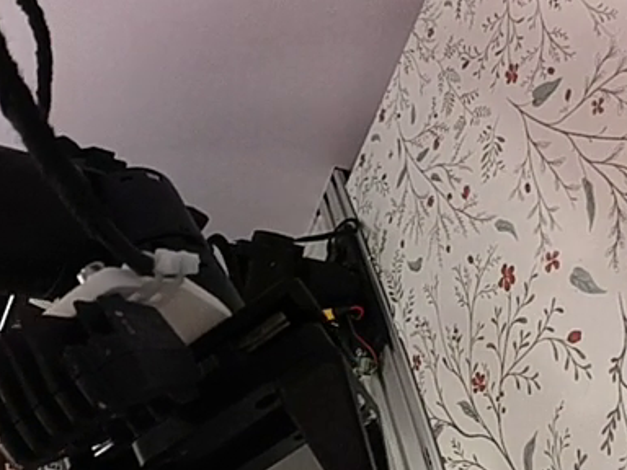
- Now determine: point (227, 17) or point (487, 301), which is farther from the camera? Answer in a sentence.
- Point (227, 17) sits farther back.
- Depth reading at point (280, 69)? No need to be exact. Tell me briefly.
- Close to 674 millimeters.
- closer to camera: point (593, 175) or point (299, 8)? Answer in a sentence.
- It's point (593, 175).
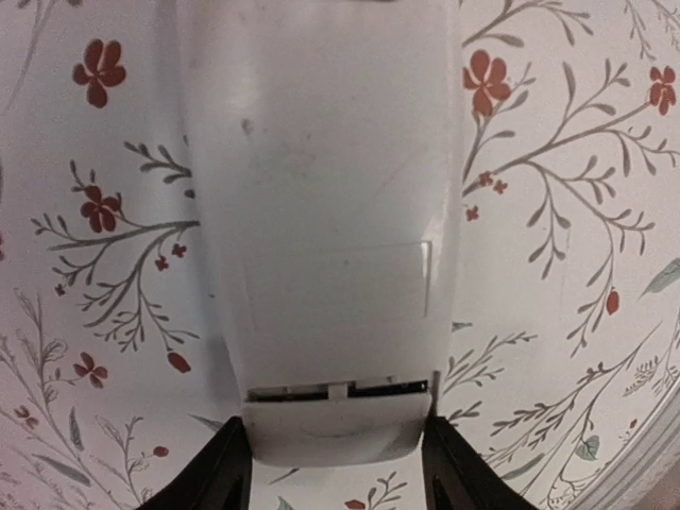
- Now determine: point (185, 435) or point (333, 395), which is farther from the camera? Answer in a sentence.
- Point (185, 435) sits farther back.
- Depth reading at point (527, 287)? No need to be exact. Tell me briefly.
- Close to 98 millimeters.
- closer to camera: point (507, 429) or point (109, 124)? Answer in a sentence.
- It's point (109, 124).
